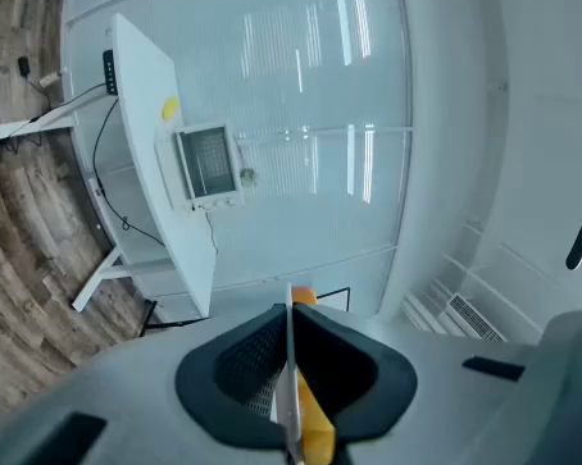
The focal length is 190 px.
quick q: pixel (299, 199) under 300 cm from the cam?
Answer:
yes
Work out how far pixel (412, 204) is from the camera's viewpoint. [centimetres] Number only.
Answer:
162.1
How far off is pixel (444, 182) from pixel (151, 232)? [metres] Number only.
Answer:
2.581
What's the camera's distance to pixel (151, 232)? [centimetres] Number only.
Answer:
119.8
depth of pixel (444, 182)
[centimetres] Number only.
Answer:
159.7
